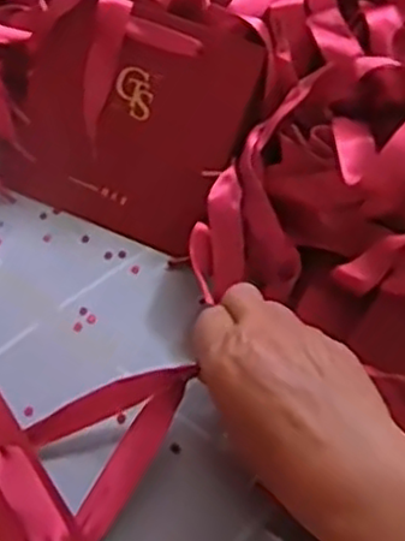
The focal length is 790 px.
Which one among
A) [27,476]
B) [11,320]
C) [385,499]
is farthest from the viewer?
[11,320]

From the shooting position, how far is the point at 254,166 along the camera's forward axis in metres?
0.470

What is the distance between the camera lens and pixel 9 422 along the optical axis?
427mm

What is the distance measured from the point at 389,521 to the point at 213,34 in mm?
291

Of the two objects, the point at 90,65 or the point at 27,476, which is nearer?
the point at 27,476

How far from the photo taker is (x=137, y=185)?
50.3 centimetres

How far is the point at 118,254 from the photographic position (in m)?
0.500

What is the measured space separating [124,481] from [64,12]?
279 mm

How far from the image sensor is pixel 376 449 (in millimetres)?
334

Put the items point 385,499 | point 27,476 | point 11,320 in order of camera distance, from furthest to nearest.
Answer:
point 11,320 → point 27,476 → point 385,499

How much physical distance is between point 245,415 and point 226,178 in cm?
17.0

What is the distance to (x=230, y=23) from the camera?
0.474 metres

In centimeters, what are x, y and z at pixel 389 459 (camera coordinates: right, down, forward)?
(7.5, 7.6, 33.2)

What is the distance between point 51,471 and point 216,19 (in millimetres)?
279

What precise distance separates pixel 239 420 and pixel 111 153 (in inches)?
8.47

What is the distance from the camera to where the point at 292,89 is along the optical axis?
1.544ft

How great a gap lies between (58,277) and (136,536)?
161 mm

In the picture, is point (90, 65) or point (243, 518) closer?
point (243, 518)

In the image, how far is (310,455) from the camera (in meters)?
0.340

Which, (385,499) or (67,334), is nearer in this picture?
(385,499)

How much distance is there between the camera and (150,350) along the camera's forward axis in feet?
1.539

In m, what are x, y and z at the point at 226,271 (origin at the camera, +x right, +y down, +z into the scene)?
(0.014, 0.000, 0.464)

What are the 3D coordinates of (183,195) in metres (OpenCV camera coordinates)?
(-0.012, -0.047, 0.495)
